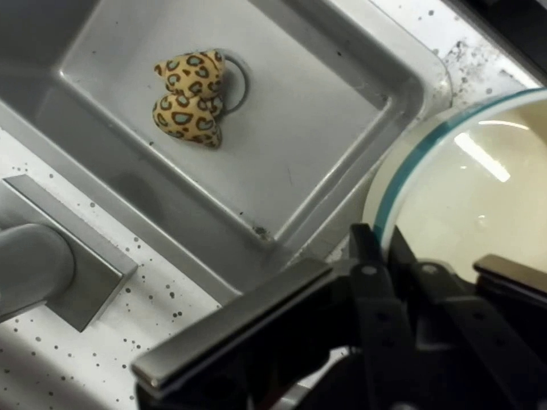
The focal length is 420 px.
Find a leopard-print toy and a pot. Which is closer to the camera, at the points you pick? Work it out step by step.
Leopard-print toy: pixel (190, 99), depth ≈ 28.7 cm
Pot: pixel (521, 200), depth ≈ 20.3 cm
Comparison: 20.3 < 28.7
Closer: pot
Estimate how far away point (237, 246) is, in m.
0.322
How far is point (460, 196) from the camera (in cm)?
20.3
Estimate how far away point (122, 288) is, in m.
0.276
